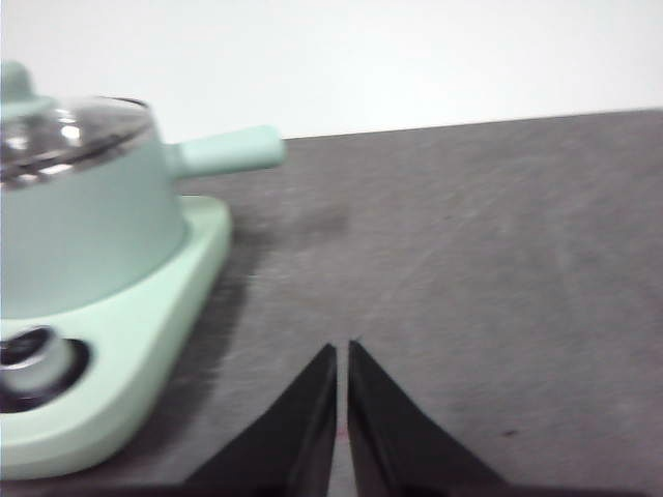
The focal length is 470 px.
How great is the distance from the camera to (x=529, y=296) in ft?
1.11

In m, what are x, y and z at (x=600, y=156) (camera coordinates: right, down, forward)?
(0.298, -0.103, 0.538)

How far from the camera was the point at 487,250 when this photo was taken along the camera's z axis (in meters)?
0.40

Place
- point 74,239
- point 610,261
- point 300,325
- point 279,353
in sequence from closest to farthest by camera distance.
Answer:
point 74,239, point 279,353, point 300,325, point 610,261

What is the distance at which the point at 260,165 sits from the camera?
348 millimetres

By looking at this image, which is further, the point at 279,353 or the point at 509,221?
the point at 509,221

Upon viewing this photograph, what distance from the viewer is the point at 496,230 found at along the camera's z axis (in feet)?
1.38

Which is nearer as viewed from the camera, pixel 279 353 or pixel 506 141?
pixel 279 353

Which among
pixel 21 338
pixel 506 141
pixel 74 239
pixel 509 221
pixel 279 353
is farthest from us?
pixel 506 141

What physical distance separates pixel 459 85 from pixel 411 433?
0.67m

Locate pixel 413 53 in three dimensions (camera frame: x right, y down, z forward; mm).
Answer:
(103, -270, 651)

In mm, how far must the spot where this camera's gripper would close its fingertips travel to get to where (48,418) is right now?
171

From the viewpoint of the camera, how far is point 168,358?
0.28m

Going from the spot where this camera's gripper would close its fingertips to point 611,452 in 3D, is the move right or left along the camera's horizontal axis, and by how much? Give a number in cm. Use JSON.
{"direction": "right", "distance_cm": 13.2}

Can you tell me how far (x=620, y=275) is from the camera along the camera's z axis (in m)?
0.35

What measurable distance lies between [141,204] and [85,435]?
13.9cm

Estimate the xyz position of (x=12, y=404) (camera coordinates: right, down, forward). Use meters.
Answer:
(-0.155, 0.075, 0.222)

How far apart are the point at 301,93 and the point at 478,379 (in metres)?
0.53

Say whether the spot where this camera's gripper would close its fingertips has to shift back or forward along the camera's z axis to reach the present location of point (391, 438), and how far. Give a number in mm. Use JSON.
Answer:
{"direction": "back", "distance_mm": 46}

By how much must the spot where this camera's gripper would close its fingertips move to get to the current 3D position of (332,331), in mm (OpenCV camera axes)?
(-7, 30, 204)

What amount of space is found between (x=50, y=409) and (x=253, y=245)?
0.24m

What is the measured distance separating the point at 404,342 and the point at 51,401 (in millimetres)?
201

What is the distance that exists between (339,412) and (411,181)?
0.33 metres

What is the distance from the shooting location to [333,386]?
0.336 feet

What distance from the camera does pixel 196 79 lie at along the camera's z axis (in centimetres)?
68.5

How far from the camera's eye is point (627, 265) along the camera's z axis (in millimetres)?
357

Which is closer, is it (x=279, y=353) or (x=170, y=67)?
(x=279, y=353)
